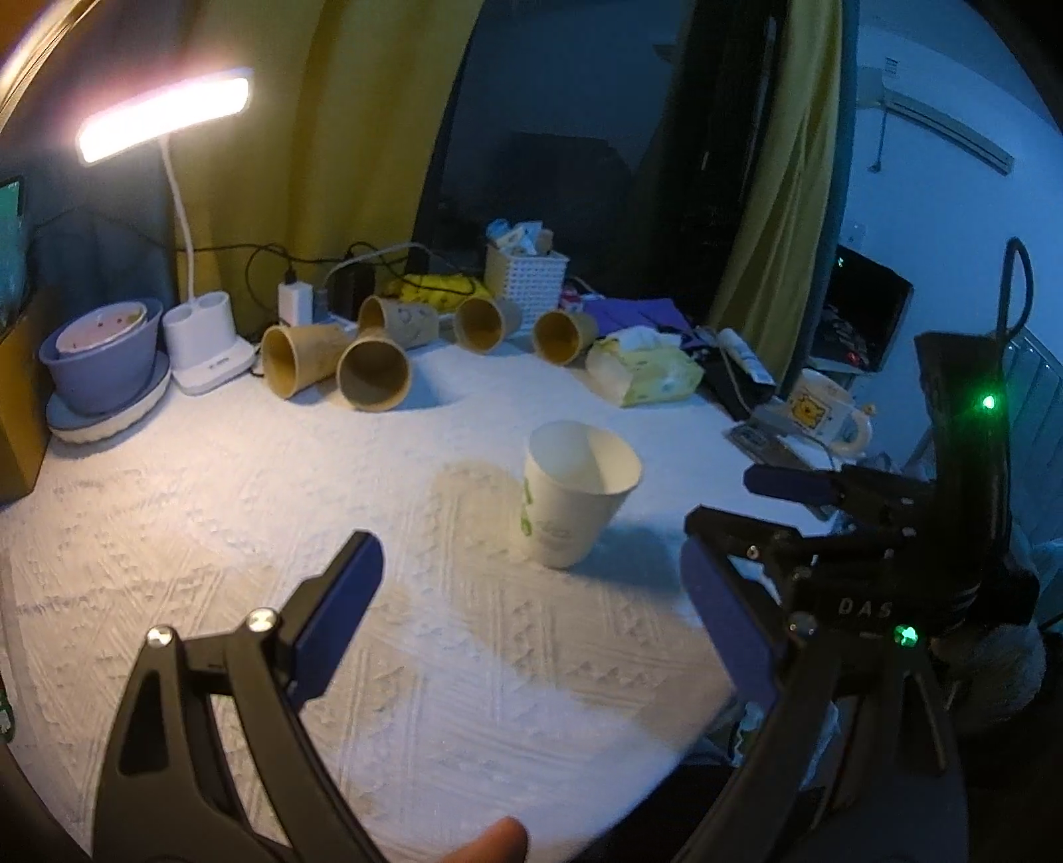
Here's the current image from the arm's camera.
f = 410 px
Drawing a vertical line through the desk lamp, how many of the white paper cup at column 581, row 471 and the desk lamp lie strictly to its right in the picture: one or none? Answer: one
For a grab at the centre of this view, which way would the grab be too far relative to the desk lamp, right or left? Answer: right
